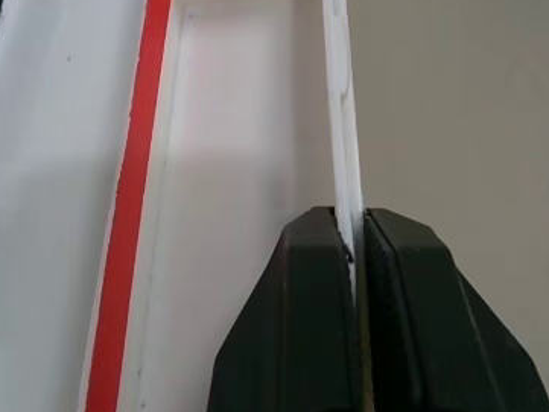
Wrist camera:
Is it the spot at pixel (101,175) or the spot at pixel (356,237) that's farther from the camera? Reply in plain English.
In this photo, of the spot at pixel (101,175) and the spot at pixel (356,237), the more distant one is the spot at pixel (101,175).
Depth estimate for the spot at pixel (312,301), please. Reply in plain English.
The scene depth at the spot at pixel (312,301) is 6.8 cm.
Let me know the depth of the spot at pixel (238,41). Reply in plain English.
Measured from the camera, the spot at pixel (238,41) is 13.9 cm away.
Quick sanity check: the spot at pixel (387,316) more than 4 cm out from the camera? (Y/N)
Y
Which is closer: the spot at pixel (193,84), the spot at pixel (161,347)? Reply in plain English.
Between the spot at pixel (193,84) and the spot at pixel (161,347), the one more in the foreground is the spot at pixel (161,347).
